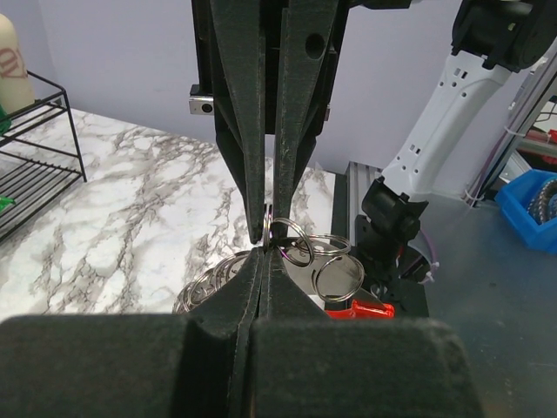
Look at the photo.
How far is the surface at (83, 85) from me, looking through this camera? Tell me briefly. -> Around 82cm.
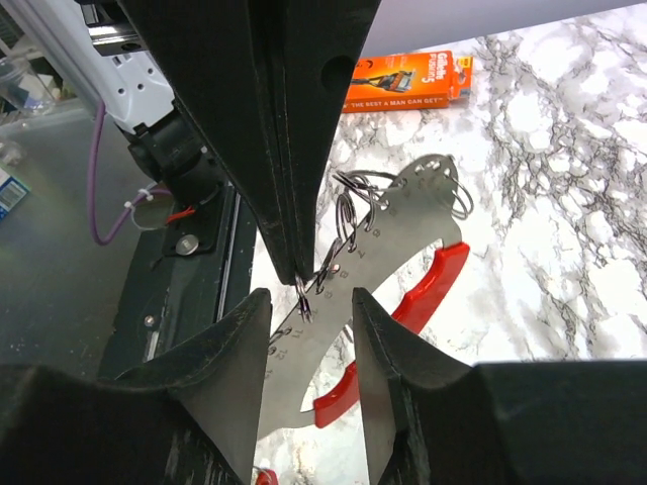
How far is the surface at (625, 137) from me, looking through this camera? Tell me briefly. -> Around 45cm.
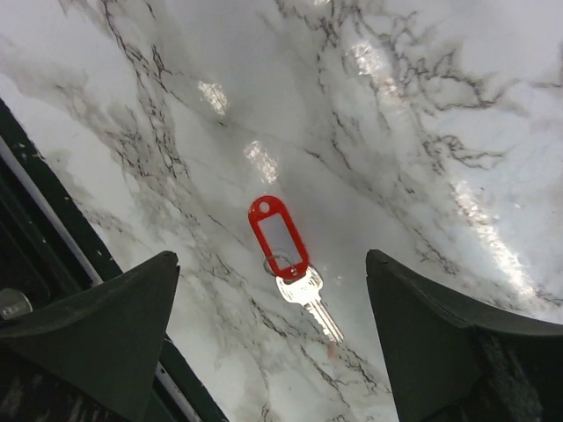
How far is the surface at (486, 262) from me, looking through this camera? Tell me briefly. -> Around 17cm.
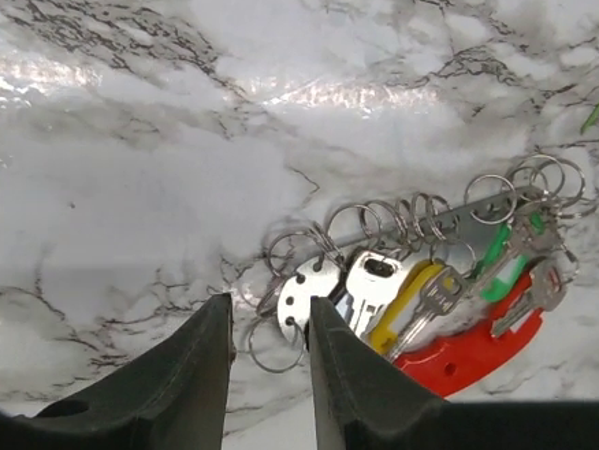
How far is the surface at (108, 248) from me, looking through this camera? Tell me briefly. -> Around 19cm.
